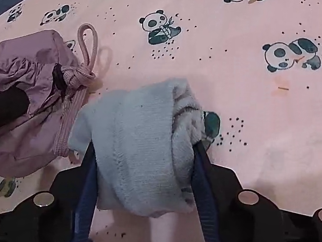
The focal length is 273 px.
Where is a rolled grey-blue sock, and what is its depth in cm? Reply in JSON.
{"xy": [139, 138], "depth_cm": 10.7}
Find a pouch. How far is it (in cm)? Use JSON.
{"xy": [12, 67], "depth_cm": 16.1}
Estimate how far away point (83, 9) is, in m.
0.245
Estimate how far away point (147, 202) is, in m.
0.103
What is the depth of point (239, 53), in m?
0.158
